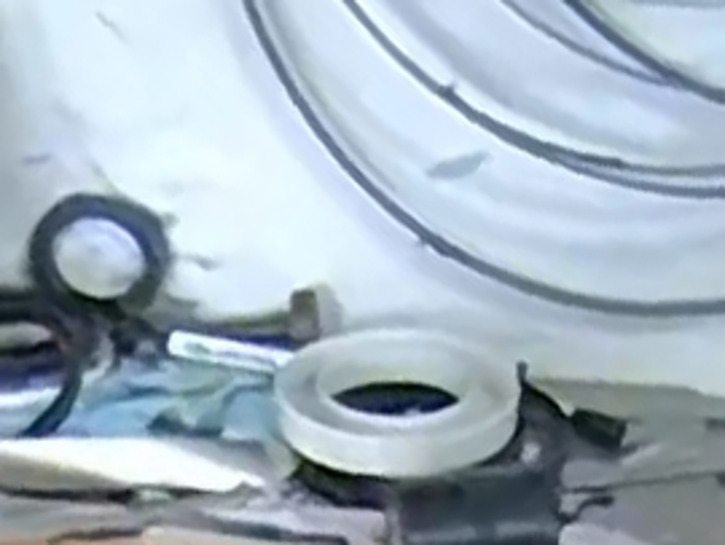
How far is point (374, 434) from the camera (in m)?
0.973
